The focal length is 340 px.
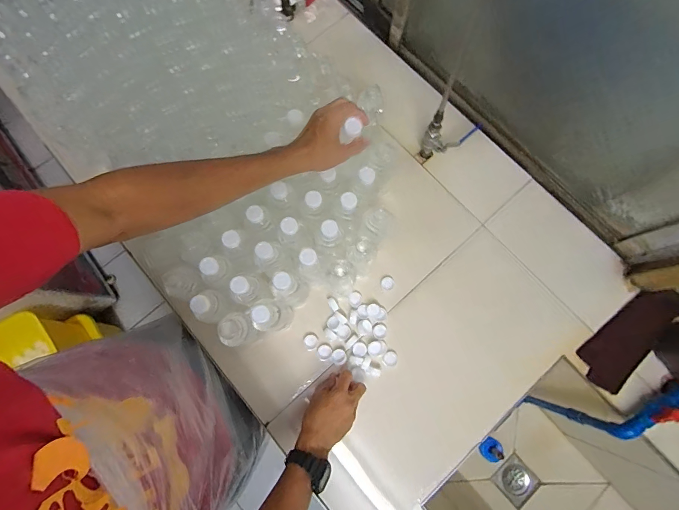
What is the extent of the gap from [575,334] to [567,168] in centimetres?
33.8

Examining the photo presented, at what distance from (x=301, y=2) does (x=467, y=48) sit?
424mm

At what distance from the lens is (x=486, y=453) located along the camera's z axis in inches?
34.23

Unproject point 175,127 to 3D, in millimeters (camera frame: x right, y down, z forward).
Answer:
(-292, -228, 603)

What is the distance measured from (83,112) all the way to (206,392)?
0.55m

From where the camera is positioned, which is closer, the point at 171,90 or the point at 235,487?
the point at 235,487

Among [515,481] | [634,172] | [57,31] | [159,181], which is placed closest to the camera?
[159,181]

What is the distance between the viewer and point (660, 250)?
629 millimetres

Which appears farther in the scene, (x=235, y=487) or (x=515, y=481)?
(x=515, y=481)

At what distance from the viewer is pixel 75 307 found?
1.25m

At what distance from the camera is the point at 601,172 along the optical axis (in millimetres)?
642

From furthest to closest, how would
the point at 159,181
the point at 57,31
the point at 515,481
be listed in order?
the point at 515,481 → the point at 57,31 → the point at 159,181

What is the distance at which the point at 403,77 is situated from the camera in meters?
0.84

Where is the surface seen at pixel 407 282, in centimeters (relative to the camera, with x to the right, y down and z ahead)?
(14.2, 5.8, 70.8)

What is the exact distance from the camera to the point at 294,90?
24.17 inches

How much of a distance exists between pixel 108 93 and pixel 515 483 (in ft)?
4.52

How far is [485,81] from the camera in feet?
2.42

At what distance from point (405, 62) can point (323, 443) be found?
0.84 metres

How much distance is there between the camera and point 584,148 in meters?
0.64

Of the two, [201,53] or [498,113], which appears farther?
[498,113]

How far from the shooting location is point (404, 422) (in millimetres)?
739

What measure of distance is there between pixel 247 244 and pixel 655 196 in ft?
2.34

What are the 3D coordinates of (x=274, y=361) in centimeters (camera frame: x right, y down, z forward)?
(-12.9, 21.2, 67.1)
